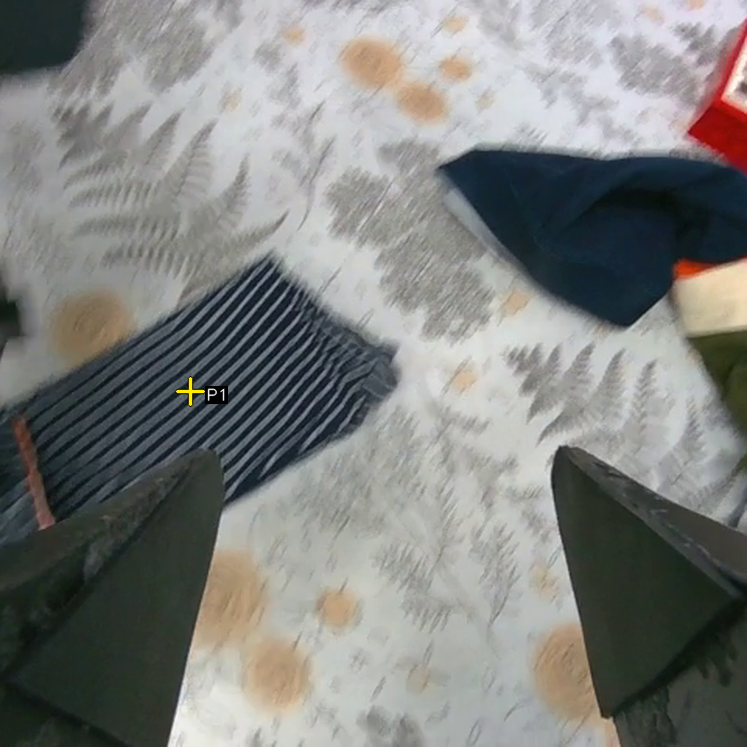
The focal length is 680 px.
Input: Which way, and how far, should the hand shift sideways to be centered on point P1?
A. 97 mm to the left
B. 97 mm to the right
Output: A
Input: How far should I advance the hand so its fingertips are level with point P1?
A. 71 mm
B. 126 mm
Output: B
